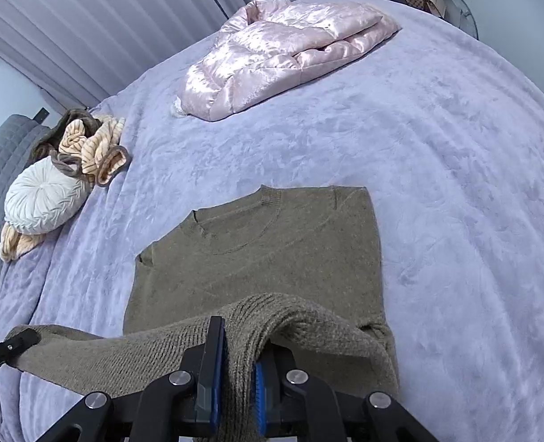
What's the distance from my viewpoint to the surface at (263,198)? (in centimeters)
42.0 centimetres.
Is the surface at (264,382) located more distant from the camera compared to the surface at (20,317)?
No.
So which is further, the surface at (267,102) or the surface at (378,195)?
The surface at (267,102).
